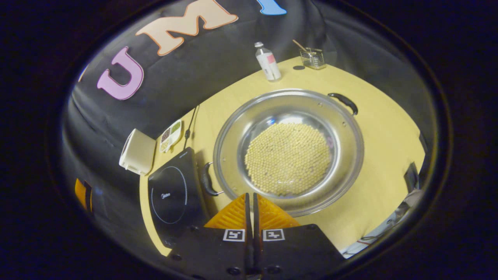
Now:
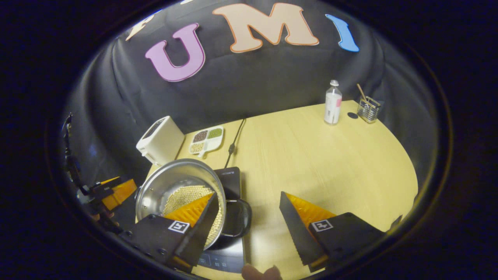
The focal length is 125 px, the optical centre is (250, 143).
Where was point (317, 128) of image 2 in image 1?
[262, 90]
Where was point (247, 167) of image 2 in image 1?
[203, 145]
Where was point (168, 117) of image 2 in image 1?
[134, 130]
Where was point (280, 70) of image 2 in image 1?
[209, 52]
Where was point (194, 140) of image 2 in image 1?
[162, 140]
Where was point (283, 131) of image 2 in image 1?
[230, 103]
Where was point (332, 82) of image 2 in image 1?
[256, 44]
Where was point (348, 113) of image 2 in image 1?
[294, 67]
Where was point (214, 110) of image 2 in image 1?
[169, 108]
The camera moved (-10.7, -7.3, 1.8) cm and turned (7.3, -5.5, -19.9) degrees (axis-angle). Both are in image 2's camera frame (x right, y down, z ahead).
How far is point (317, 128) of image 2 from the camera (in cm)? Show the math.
Same point in image 1: (262, 90)
Lens distortion: too large to triangulate
Estimated depth ≈ 42.8 cm
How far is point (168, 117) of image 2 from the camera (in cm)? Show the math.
Same point in image 1: (134, 130)
Lens distortion: too large to triangulate
Estimated depth ≈ 47.3 cm
